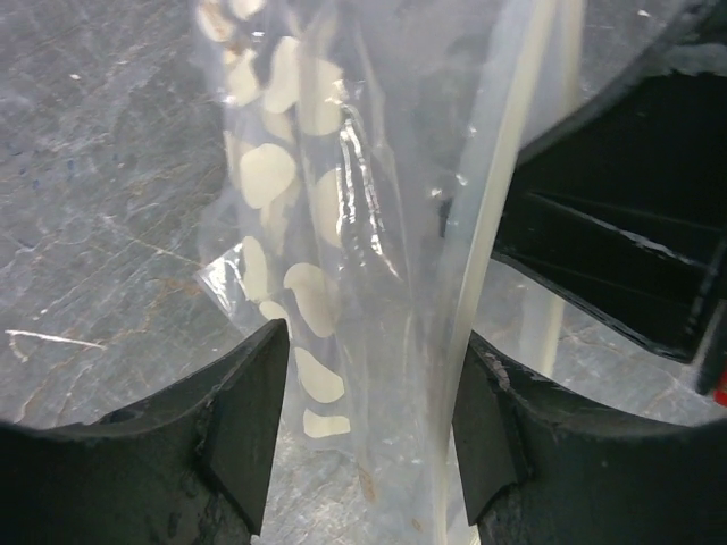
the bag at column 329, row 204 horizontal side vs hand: left
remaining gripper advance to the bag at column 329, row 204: 15.5 cm
